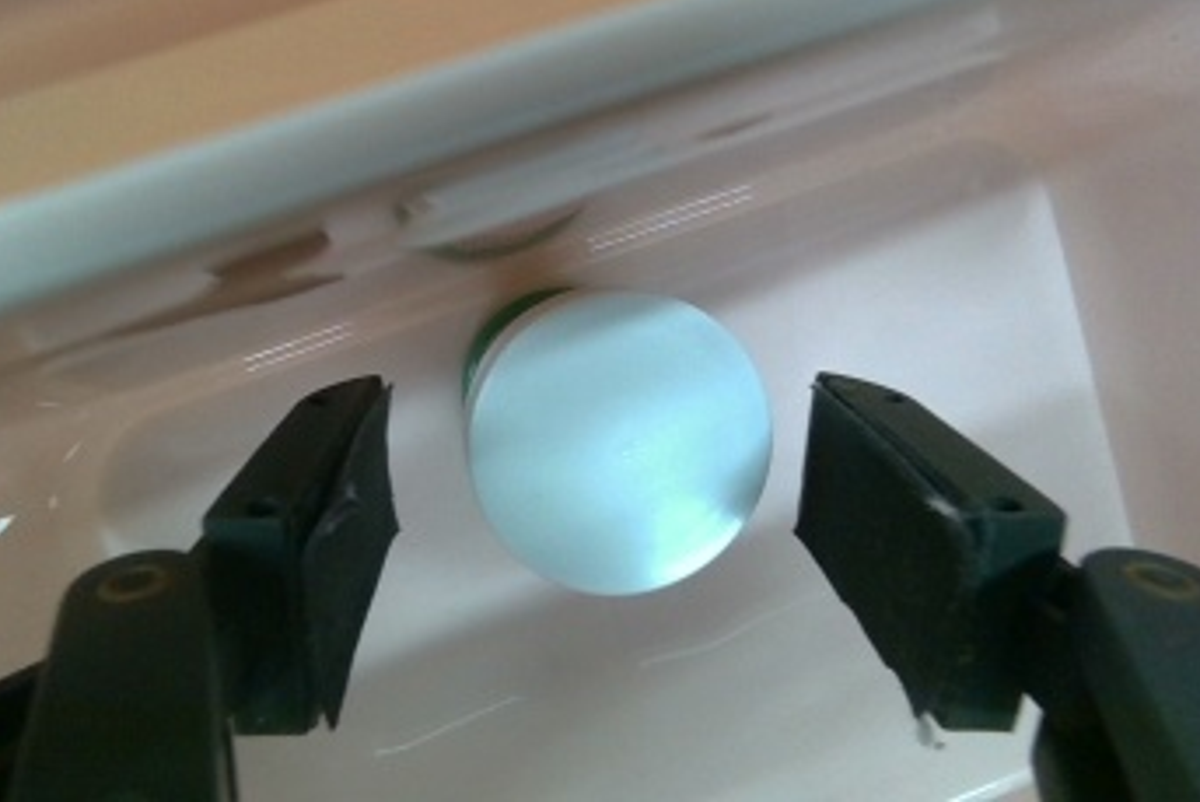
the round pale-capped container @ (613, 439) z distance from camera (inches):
3.8
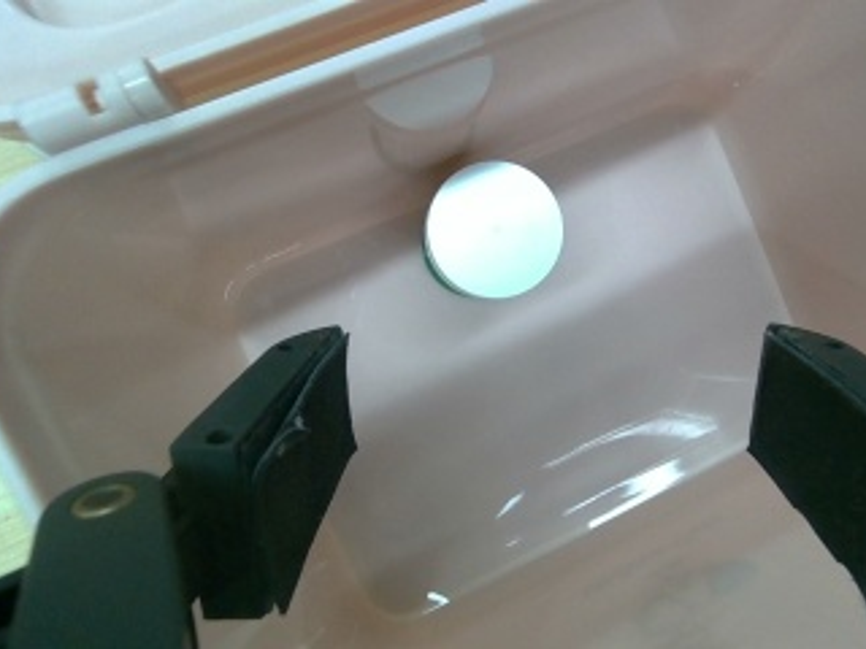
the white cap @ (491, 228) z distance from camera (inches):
6.7
